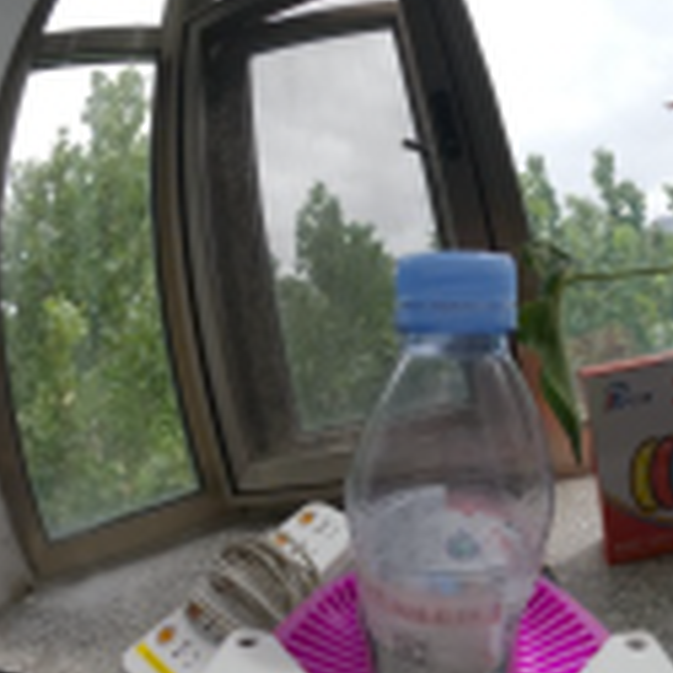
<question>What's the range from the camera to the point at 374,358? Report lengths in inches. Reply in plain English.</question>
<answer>Maybe 31.6 in.</answer>
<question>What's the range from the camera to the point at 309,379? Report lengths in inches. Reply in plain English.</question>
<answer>Maybe 33.4 in.</answer>
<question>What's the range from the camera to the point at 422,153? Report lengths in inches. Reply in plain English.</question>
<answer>Maybe 30.0 in.</answer>
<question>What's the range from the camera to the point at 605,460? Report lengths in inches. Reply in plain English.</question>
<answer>Maybe 15.3 in.</answer>
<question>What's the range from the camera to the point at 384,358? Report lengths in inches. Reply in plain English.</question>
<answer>Maybe 31.3 in.</answer>
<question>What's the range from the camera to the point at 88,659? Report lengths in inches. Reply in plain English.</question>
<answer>Maybe 15.8 in.</answer>
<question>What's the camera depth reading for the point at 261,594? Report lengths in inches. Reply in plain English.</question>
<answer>15.0 in from the camera.</answer>
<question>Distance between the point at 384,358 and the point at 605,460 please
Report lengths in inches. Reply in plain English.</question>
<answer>About 17.7 in.</answer>
